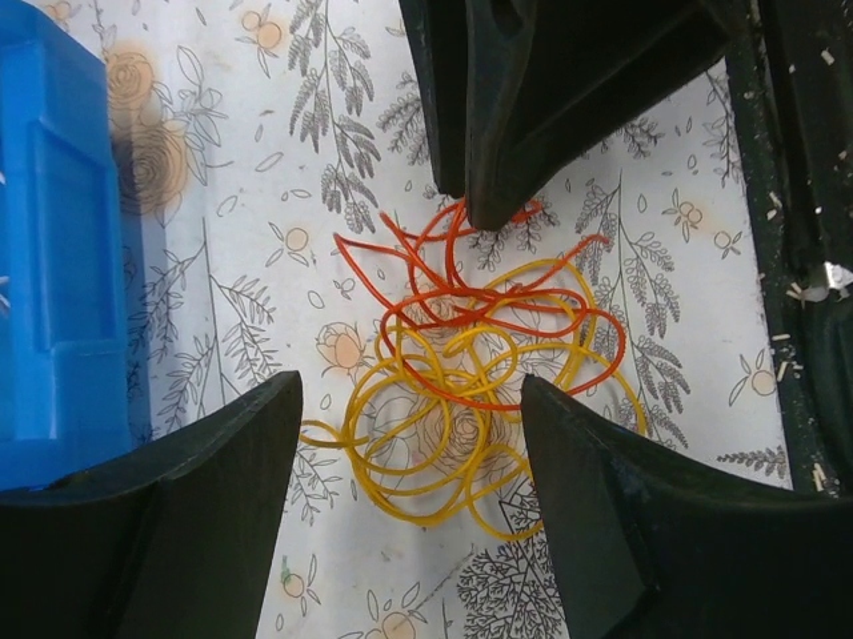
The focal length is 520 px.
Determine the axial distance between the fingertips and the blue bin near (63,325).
Around 0.9 in forward.
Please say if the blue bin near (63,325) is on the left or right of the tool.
left
